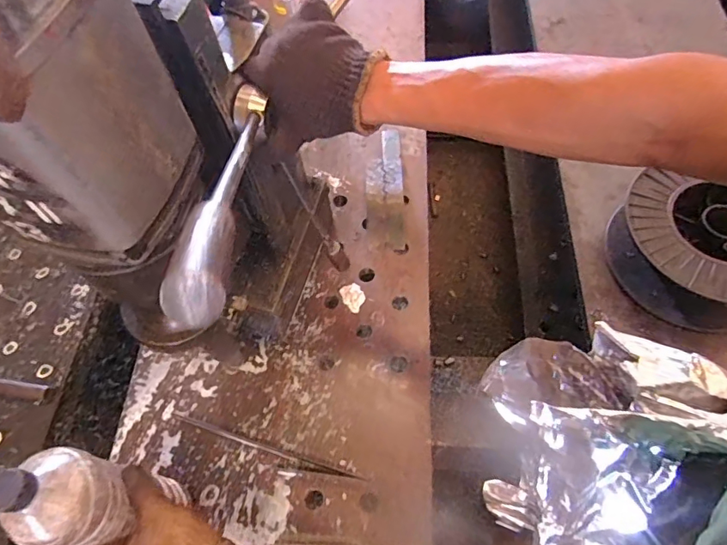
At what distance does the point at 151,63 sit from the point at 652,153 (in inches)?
13.48

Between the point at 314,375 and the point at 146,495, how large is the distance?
0.933 feet

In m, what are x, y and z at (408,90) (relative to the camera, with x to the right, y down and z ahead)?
(0.038, -0.153, 0.418)

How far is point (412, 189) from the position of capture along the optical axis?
882 millimetres

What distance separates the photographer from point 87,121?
0.297 m

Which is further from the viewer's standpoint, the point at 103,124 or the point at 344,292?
the point at 344,292

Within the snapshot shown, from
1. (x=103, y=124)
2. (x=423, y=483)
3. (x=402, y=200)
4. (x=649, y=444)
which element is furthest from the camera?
(x=402, y=200)

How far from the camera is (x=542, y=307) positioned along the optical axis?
110.9 centimetres

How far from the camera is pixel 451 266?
5.523ft

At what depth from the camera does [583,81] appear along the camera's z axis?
13.22 inches

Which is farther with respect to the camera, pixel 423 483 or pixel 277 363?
pixel 277 363

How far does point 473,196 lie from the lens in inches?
68.80

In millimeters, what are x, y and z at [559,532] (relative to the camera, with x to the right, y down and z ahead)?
(217, 288, 548)

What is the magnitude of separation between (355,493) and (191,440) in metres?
0.239

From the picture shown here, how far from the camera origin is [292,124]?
48.7 cm

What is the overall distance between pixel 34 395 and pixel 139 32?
61.0cm

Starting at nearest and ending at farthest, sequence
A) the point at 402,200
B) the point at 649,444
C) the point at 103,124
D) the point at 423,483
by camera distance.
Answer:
1. the point at 103,124
2. the point at 649,444
3. the point at 423,483
4. the point at 402,200

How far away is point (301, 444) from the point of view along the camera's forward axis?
0.683 metres

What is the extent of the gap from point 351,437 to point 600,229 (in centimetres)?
51.7

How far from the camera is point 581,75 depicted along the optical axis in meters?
0.337

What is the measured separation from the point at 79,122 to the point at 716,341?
828 millimetres

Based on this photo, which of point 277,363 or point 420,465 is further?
point 277,363

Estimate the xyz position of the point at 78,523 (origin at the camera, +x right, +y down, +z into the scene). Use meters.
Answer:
(-0.238, 0.210, 0.415)
